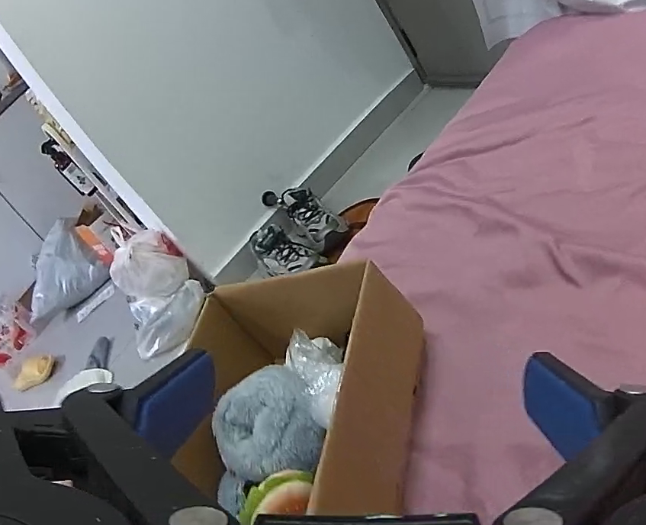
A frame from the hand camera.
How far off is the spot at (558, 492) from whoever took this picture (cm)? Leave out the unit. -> 6.3
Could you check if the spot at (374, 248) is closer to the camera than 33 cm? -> No
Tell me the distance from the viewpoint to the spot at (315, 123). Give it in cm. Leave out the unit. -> 161.3
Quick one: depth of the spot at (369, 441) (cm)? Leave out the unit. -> 33.0
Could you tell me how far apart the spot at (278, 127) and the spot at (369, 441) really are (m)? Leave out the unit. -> 1.323
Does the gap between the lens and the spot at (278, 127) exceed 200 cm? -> No
